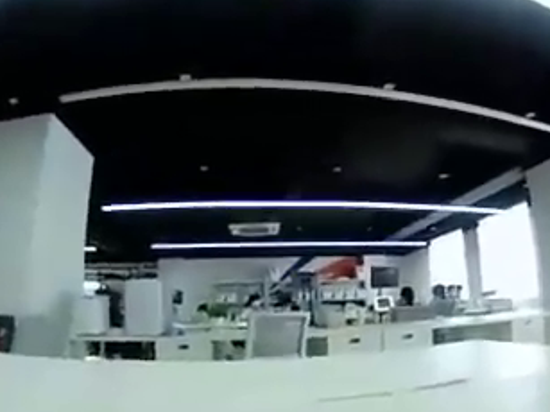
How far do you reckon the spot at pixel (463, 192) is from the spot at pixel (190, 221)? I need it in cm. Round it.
approx 404 cm
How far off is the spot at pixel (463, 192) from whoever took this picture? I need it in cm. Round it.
Estimated at 520 cm.
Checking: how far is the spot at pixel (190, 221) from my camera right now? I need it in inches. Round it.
About 210 in from the camera.
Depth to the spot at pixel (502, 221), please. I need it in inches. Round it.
Close to 210 in.
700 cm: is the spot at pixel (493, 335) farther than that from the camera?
No.
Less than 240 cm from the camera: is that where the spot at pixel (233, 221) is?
No.
